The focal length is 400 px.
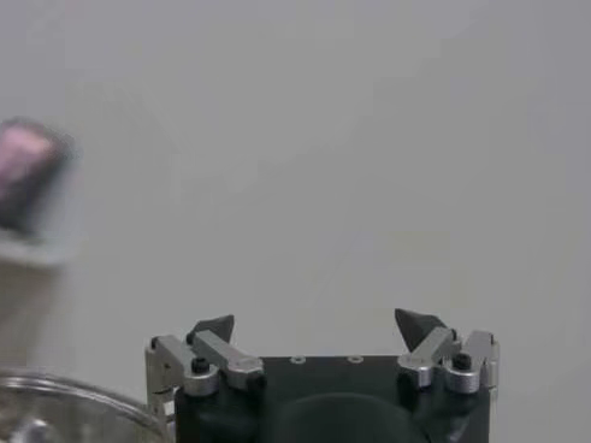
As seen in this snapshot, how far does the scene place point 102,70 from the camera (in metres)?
1.08

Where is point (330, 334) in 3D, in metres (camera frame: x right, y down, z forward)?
(0.049, 0.157, 0.551)

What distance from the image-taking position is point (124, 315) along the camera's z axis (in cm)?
74.7

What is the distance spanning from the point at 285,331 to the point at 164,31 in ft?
2.74

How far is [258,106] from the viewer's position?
2.546 feet

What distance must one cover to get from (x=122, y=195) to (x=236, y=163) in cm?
30.2

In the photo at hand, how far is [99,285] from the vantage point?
2.651 feet

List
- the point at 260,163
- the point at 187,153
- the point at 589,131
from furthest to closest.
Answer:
1. the point at 187,153
2. the point at 260,163
3. the point at 589,131

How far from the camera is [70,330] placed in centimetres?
79.8

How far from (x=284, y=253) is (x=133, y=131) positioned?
545 mm

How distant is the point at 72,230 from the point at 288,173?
1.833ft

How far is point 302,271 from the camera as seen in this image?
23.86 inches

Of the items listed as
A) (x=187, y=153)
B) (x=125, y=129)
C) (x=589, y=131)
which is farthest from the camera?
(x=125, y=129)

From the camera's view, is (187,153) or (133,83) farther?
(133,83)

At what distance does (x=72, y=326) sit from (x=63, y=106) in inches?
24.73

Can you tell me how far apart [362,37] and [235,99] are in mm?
275

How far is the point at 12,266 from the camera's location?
3.137 feet

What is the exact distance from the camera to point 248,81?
0.81 metres

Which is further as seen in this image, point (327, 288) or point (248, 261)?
point (248, 261)

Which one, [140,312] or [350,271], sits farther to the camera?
[140,312]

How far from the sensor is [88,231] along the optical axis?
0.89 m

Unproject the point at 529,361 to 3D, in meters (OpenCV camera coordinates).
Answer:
(0.295, 0.177, 0.490)

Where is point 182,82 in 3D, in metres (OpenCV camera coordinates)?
(-0.259, -0.318, 0.915)
